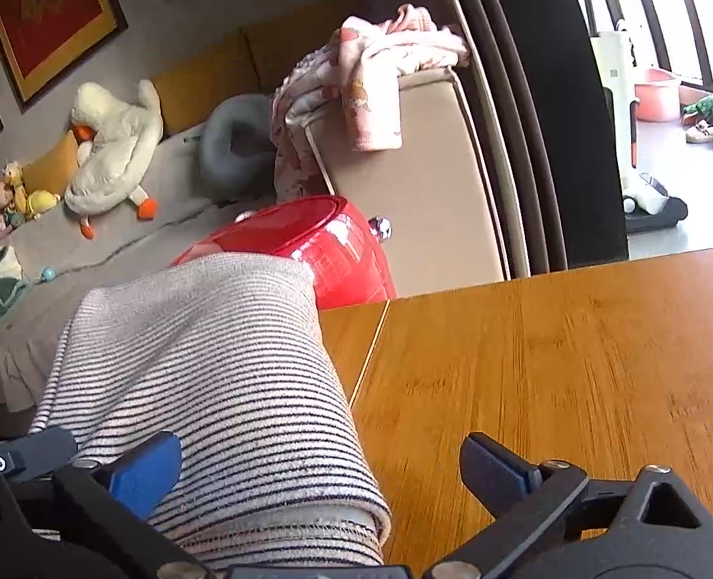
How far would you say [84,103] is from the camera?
1516mm

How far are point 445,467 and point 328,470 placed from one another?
0.210 feet

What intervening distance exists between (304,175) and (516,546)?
0.765m

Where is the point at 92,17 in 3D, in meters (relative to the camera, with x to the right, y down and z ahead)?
(-1.014, -1.118, 1.409)

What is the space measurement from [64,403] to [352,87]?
551 millimetres

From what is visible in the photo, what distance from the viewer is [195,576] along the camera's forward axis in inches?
2.01

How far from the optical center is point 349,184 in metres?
0.698

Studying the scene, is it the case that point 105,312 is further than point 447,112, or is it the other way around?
point 447,112

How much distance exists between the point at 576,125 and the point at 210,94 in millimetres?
1126

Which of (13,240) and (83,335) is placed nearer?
(83,335)

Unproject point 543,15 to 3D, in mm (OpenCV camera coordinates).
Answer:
(461, -669, 925)

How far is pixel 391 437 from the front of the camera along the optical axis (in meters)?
0.206

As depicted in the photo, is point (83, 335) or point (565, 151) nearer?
point (83, 335)

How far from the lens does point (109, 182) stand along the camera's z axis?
1.404 metres

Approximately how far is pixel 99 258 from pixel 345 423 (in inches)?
68.18

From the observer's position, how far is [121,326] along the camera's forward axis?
0.226 metres

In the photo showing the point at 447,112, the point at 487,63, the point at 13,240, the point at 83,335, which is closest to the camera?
the point at 83,335

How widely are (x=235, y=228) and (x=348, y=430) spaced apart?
46.7 cm

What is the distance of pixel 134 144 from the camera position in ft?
4.673

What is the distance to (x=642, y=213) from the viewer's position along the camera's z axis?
1377 millimetres

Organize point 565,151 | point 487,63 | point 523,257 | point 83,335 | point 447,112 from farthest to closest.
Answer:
point 565,151 → point 523,257 → point 487,63 → point 447,112 → point 83,335

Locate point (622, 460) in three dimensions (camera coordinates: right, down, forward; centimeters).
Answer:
(10.3, 6.2, 14.9)

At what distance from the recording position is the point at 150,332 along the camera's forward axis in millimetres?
213
